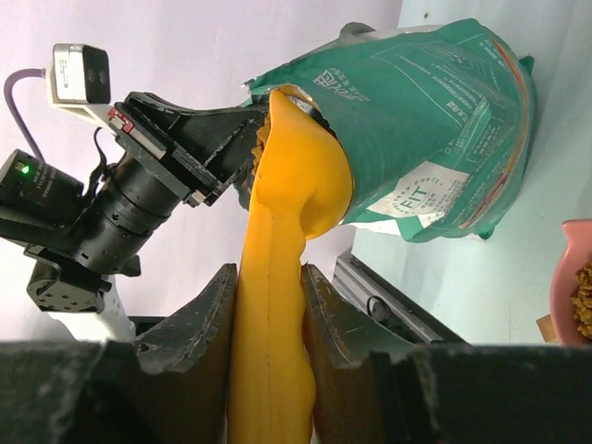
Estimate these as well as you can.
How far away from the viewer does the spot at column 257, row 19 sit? 74.6 centimeters
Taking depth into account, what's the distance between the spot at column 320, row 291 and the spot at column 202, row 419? 5.3 centimeters
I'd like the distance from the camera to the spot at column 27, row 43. 63.0 centimeters
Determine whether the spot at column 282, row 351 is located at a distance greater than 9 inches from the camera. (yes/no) no
